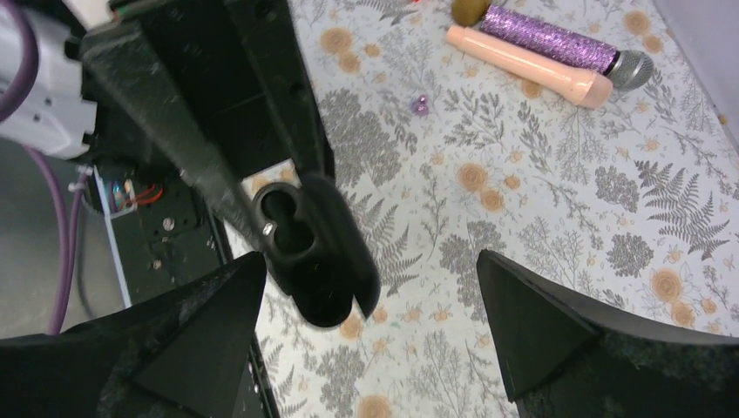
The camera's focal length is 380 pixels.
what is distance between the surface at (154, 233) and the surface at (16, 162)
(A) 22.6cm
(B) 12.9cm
A
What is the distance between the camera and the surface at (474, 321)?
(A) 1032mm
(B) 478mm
B
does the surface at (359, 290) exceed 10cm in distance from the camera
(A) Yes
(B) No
A
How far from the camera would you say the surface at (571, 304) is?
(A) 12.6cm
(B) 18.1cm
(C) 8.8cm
C
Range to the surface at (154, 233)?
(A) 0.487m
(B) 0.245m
A
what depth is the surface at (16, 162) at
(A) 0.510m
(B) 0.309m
A
